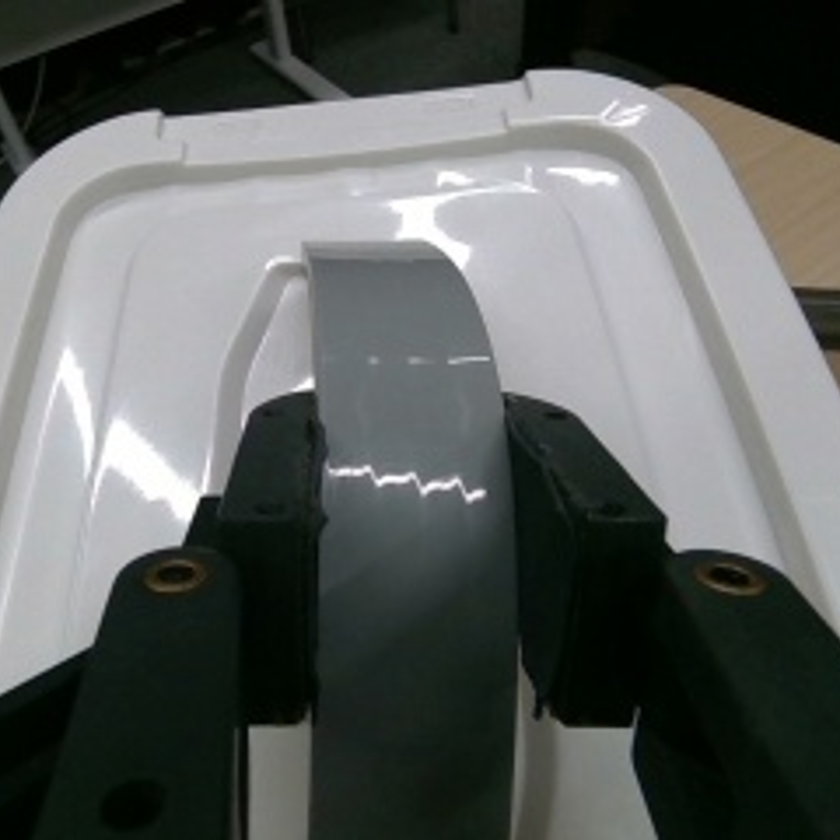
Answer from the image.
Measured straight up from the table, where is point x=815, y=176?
0.0 in
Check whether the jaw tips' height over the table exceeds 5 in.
yes
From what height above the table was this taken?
13.8 in
